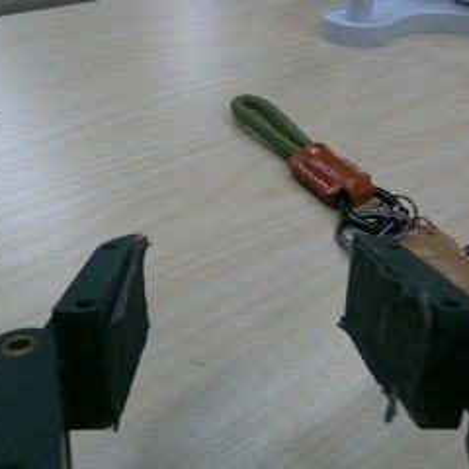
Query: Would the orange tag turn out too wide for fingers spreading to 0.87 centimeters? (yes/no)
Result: yes
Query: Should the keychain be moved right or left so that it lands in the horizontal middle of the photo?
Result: left
